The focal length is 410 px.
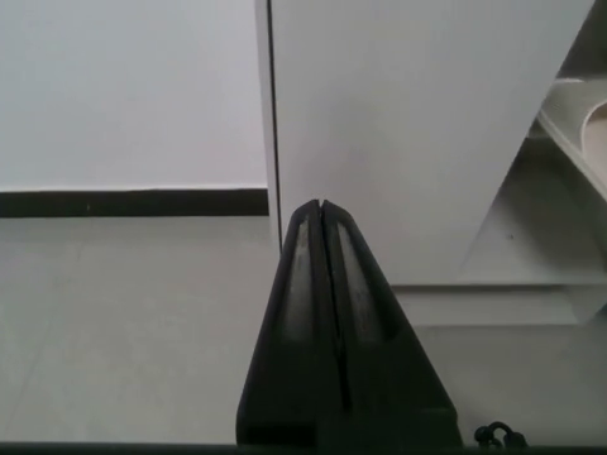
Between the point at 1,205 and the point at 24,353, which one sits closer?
the point at 24,353

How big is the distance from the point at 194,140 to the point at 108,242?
26.9cm

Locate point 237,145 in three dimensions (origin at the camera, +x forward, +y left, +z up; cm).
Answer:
(71.4, 11.7, 14.1)

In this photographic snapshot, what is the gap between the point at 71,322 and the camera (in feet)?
2.250

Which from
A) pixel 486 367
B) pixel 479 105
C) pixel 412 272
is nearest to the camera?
pixel 479 105

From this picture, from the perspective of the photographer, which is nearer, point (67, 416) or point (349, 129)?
point (349, 129)

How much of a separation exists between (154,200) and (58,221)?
0.211 m

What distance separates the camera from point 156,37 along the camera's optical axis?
1.907 ft

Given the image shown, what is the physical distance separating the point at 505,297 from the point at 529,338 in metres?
0.075

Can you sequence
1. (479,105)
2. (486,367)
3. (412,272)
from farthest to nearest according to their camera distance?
(486,367) → (412,272) → (479,105)

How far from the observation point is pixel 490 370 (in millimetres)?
671

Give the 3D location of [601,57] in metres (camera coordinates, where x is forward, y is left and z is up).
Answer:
(0.590, -0.414, 0.237)

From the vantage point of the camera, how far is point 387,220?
0.487 metres

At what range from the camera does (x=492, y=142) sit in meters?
0.409

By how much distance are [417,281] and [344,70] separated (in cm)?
34.0

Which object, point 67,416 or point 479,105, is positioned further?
point 67,416

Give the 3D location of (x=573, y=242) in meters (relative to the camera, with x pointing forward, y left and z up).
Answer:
(0.641, -0.410, -0.022)

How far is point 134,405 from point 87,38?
21.48 inches

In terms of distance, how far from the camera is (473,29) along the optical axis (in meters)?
0.328

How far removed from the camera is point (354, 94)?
1.194 feet

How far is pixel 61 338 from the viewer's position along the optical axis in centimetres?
66.9

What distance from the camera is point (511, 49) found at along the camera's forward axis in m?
0.341

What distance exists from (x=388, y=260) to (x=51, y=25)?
1.872ft
